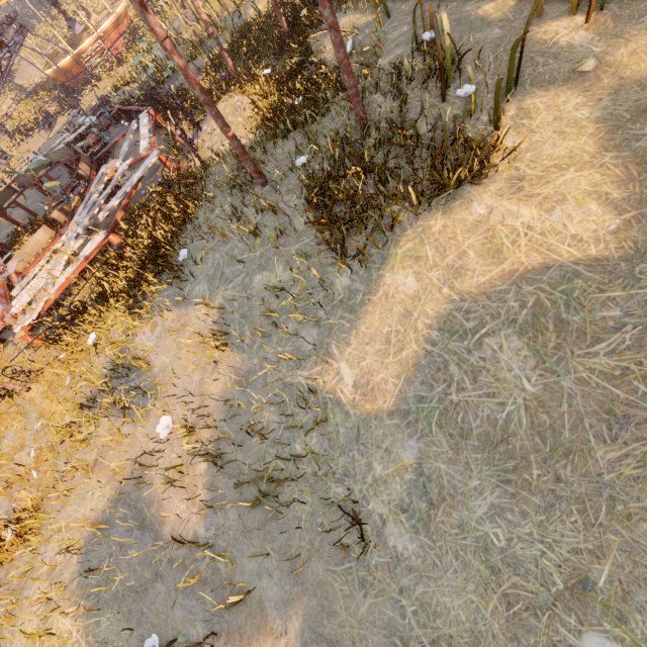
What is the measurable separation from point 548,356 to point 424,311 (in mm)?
1299

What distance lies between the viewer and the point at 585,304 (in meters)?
3.16

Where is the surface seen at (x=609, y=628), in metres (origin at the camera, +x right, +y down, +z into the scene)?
(1.98, 2.12, 2.25)

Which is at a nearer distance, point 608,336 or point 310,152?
point 608,336

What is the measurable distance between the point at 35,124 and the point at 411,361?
1204 inches

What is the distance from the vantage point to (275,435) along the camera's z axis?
4145 mm

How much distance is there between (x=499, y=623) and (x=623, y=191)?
169 inches

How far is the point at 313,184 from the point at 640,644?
5909 mm

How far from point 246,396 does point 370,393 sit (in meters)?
1.92

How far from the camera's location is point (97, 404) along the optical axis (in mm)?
6113

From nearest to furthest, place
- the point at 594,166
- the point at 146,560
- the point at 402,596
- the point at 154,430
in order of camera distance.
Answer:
the point at 402,596 → the point at 594,166 → the point at 146,560 → the point at 154,430

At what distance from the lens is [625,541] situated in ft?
7.83

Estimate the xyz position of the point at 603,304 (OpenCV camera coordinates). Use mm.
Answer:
(2678, -179, 3100)

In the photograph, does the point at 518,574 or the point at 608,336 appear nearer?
the point at 518,574

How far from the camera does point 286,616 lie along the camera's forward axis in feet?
11.0

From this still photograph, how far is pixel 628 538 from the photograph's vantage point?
7.83 feet

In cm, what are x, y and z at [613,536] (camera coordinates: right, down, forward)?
(217, 160, 243)

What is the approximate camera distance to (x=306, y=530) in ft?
11.7

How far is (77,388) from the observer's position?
257 inches

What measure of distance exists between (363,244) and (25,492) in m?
7.42

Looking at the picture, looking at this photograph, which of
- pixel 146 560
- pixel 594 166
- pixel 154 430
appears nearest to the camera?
pixel 594 166

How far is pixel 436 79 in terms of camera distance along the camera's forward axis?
5.22m
